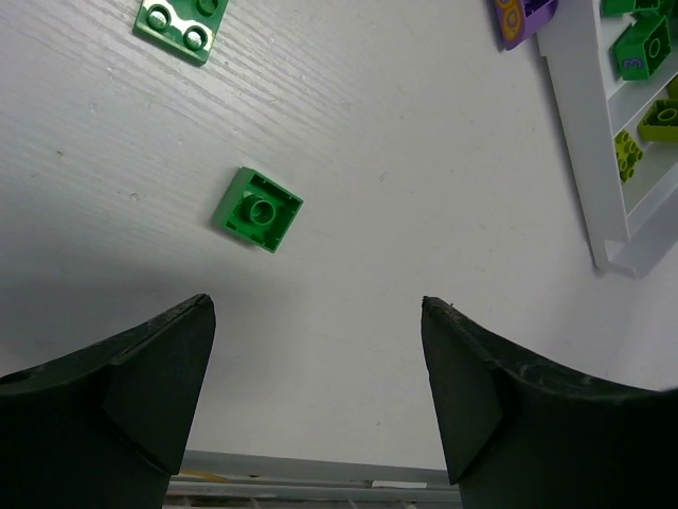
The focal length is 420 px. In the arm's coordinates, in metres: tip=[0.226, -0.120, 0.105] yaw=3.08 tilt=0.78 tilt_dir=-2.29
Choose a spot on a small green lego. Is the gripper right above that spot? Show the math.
Small green lego: at (658, 126)
Where the gripper would land: (233, 245)
Gap right in the image ≈ 0.369 m
Gap up in the image ≈ 0.064 m
Image right, in the arm's axes = (cos(yaw), sin(yaw)) = (cos(3.08), sin(3.08)) = (-0.998, 0.062)
Image up, in the arm's axes = (-sin(yaw), cos(yaw)) = (-0.062, -0.998)
Move = gap right × image right + gap up × image up = 0.369 × (-0.998, 0.062) + 0.064 × (-0.062, -0.998) = (-0.372, -0.041) m
Goal = tip + move = (0.226, -0.120) + (-0.372, -0.041) = (-0.146, -0.161) m
Distance to move = √((-0.372)² + (-0.041)²) = 0.374 m
Lined up (within 0.02 m)? 0.374 ≥ 0.02, so no
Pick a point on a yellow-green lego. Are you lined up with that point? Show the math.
Yellow-green lego: at (629, 154)
Where the gripper would land: (233, 245)
Gap right in the image ≈ 0.329 m
Gap up in the image ≈ 0.042 m
Image right, in the arm's axes = (cos(yaw), sin(yaw)) = (cos(3.08), sin(3.08)) = (-0.998, 0.062)
Image up, in the arm's axes = (-sin(yaw), cos(yaw)) = (-0.062, -0.998)
Move = gap right × image right + gap up × image up = 0.329 × (-0.998, 0.062) + 0.042 × (-0.062, -0.998) = (-0.331, -0.022) m
Goal = tip + move = (0.226, -0.120) + (-0.331, -0.022) = (-0.105, -0.142) m
Distance to move = √((-0.331)² + (-0.022)²) = 0.332 m
Lined up (within 0.02 m)? 0.332 ≥ 0.02, so no
